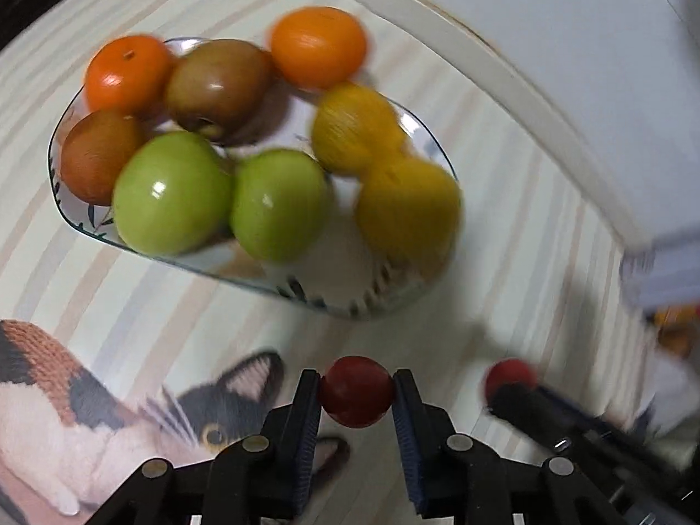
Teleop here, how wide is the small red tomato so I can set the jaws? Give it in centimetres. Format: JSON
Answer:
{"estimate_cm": 2.6}
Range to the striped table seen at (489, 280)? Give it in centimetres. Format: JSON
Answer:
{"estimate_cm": 25.2}
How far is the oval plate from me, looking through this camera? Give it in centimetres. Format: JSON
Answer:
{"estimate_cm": 20.1}
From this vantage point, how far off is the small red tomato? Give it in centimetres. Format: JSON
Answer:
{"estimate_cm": 11.2}
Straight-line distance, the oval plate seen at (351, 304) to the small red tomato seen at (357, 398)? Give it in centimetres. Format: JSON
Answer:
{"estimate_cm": 9.4}
